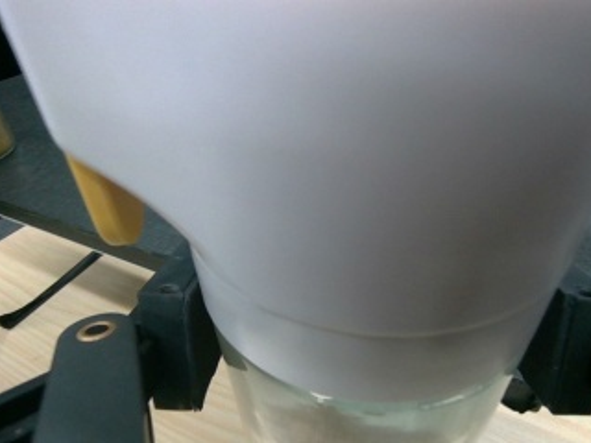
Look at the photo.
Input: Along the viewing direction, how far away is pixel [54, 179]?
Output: 25.6 cm
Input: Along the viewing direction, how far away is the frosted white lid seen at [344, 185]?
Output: 4.2 cm
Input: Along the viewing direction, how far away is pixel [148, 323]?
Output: 7.2 cm
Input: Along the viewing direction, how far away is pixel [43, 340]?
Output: 41.0 cm
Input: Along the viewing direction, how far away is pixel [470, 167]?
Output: 4.0 cm
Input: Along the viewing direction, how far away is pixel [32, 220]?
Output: 23.5 cm
